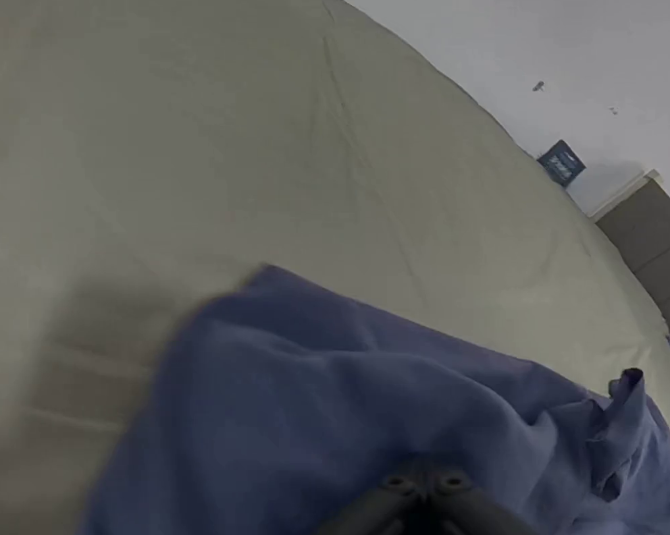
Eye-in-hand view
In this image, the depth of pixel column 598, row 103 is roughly 100 cm.
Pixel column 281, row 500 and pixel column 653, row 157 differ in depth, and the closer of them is pixel column 281, row 500.
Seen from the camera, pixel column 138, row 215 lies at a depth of 15 cm.
